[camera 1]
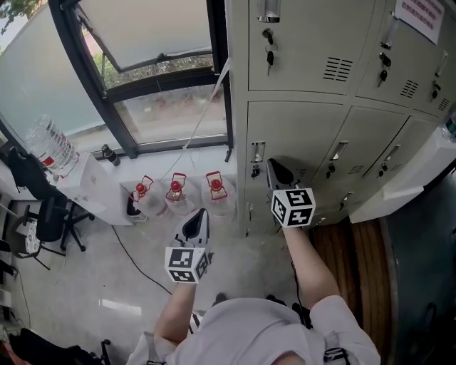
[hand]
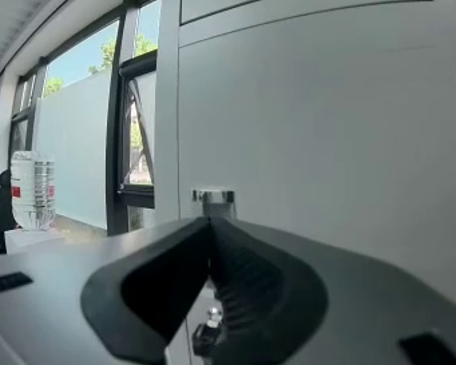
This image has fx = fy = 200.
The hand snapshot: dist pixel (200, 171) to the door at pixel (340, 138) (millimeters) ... 118
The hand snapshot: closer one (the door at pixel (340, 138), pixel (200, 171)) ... door at pixel (340, 138)
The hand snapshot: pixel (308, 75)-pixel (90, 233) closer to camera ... pixel (308, 75)
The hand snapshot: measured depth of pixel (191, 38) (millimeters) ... 168
